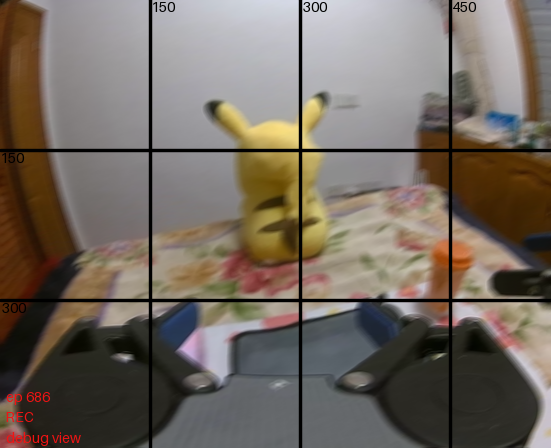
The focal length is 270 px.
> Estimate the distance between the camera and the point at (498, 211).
1098 mm
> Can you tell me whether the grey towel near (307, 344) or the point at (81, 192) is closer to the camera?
The grey towel near (307, 344)
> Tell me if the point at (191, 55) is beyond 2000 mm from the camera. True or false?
False
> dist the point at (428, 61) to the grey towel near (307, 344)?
2085 mm
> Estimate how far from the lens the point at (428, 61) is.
1476 mm
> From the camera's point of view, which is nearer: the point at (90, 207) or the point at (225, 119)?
The point at (225, 119)
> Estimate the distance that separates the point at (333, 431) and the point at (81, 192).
1917 mm
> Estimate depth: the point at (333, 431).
40 mm
